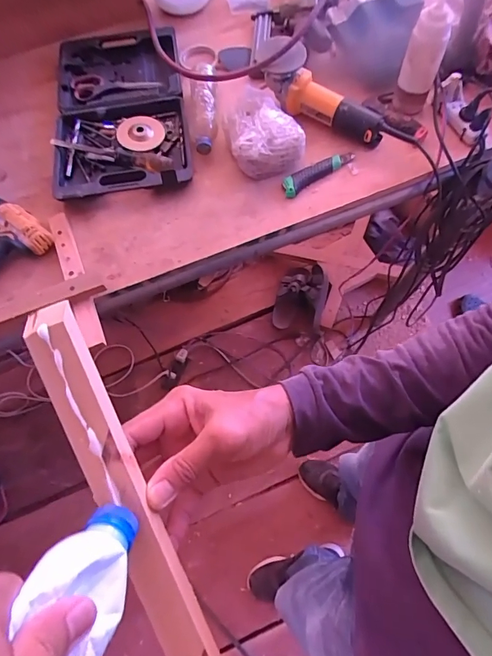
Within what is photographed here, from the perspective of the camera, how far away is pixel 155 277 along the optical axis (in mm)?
728

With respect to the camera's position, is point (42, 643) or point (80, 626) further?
point (80, 626)

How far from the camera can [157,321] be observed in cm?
142.3

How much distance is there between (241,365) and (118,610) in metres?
1.18

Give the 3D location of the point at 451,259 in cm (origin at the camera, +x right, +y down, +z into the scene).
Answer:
(51.4, -17.2, 101.3)

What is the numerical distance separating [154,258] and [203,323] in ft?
2.41

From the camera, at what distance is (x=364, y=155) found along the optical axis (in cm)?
82.1

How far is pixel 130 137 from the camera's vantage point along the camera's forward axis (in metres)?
0.81

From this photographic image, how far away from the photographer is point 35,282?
0.71 metres

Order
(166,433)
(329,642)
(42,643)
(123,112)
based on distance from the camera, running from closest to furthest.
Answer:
(42,643) → (166,433) → (329,642) → (123,112)

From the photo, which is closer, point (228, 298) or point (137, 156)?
point (137, 156)

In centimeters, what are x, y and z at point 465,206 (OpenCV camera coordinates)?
(46.2, -25.6, 85.4)

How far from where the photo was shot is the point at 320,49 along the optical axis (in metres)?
0.88

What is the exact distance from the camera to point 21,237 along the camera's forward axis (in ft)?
2.35

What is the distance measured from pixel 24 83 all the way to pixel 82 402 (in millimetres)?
928

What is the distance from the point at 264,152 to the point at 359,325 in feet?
2.82

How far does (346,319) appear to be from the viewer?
1.51 metres

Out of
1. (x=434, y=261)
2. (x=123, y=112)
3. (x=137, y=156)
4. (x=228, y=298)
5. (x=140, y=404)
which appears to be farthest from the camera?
(x=228, y=298)

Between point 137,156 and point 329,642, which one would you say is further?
point 137,156

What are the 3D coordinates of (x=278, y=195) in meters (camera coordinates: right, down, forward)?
(0.063, -0.259, 0.795)

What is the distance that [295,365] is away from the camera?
1.41m

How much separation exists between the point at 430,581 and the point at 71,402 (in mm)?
273

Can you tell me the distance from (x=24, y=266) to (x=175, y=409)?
565mm
